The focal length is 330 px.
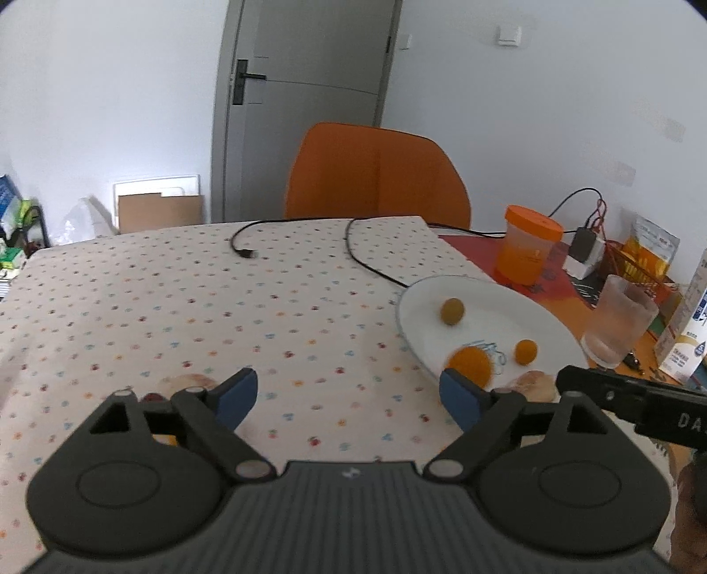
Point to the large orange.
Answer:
(469, 367)

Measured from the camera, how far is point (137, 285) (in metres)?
0.320

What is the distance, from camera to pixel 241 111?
1.337 m

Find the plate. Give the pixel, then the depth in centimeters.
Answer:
(486, 300), 36.4 centimeters

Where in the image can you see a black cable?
(347, 242)

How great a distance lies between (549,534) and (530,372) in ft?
0.859

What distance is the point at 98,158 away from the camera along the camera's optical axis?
1.148m

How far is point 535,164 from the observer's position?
85.4cm

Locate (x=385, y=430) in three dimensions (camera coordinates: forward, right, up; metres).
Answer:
(0.227, 0.024, -0.099)

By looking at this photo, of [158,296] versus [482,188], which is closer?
[158,296]

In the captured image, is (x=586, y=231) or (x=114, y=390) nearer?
(x=114, y=390)

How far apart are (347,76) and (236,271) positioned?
152.2cm

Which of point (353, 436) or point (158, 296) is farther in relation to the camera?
point (158, 296)

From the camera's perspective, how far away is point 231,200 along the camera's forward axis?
1563 millimetres

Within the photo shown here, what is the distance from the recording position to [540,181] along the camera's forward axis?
0.851 metres

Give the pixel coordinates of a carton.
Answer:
[689, 331]

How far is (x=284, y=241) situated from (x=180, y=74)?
1.359 metres

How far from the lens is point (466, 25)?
0.927m

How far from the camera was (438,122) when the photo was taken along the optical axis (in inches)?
48.57

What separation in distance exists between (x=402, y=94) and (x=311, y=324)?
1.539 meters

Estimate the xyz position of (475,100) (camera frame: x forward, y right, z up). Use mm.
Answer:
(1017, 460, 732)

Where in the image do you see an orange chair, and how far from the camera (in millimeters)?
[376, 172], 761 millimeters
